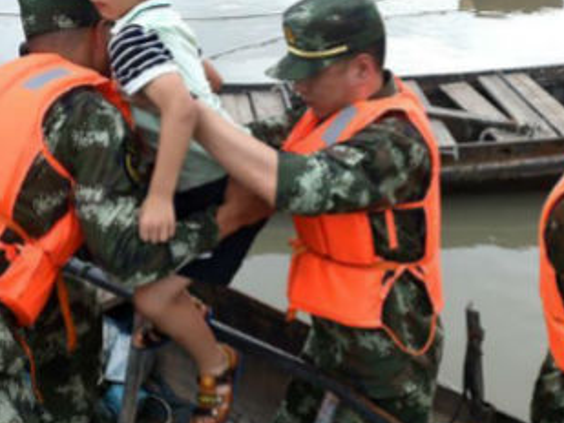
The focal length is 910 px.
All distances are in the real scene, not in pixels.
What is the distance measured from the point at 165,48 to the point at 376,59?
0.63 m

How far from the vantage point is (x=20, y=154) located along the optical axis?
235cm

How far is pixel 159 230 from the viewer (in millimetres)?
2437

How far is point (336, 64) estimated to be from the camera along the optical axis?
2.70 metres

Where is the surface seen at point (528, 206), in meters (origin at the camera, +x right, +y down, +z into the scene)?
(2.78, -0.05, 10.09)

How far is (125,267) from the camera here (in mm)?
2437

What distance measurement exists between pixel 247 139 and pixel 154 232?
14.3 inches

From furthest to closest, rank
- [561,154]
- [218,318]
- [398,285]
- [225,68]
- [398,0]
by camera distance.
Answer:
[398,0]
[225,68]
[561,154]
[218,318]
[398,285]

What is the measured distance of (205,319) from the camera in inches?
117

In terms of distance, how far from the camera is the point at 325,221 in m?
2.77

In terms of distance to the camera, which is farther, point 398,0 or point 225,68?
point 398,0

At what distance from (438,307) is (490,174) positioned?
677 centimetres

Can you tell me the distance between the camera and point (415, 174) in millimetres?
2648

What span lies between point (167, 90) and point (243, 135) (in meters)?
0.25

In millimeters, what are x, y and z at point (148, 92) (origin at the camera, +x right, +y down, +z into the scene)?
(-355, -320, 2476)

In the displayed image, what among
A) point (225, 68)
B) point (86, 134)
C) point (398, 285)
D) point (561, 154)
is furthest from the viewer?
point (225, 68)

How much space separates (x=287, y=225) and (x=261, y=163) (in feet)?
24.9

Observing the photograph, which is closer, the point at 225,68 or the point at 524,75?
the point at 524,75

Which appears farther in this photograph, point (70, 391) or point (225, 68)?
point (225, 68)

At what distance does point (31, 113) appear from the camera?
2.37 meters

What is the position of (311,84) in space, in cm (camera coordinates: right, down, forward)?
(9, -38, 275)

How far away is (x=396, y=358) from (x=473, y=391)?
2.24 m

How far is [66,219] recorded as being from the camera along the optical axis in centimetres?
250
